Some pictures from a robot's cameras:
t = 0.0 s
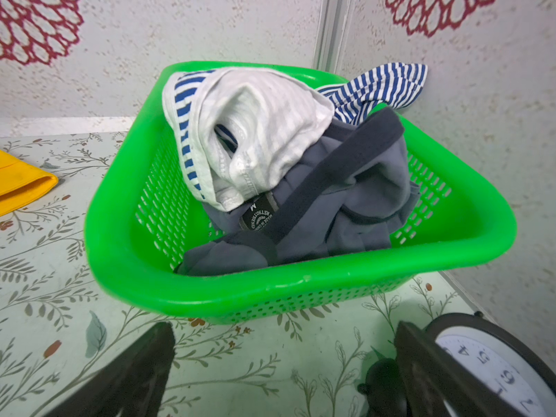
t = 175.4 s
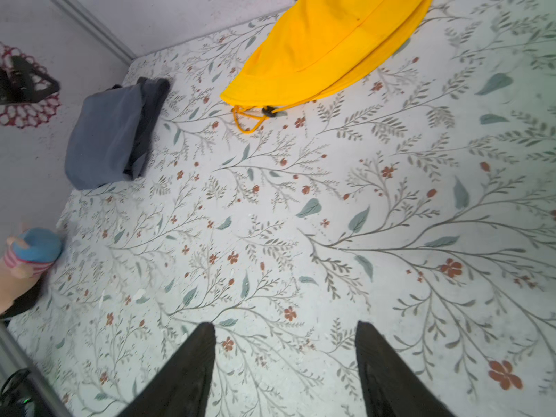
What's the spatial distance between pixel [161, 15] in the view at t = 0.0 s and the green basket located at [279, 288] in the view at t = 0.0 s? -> 42.9 cm
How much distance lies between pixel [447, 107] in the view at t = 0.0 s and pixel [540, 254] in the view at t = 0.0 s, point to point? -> 16.8 cm
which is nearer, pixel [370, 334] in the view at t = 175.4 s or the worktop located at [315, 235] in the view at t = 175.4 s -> pixel [370, 334] in the view at t = 175.4 s
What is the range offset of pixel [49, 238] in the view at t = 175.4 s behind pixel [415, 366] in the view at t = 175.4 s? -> 33.0 cm
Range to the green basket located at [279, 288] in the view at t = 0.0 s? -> 10.4 cm
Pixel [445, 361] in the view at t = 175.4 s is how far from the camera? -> 18.9 cm
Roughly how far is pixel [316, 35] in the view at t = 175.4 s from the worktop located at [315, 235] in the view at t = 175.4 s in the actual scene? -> 28.1 cm
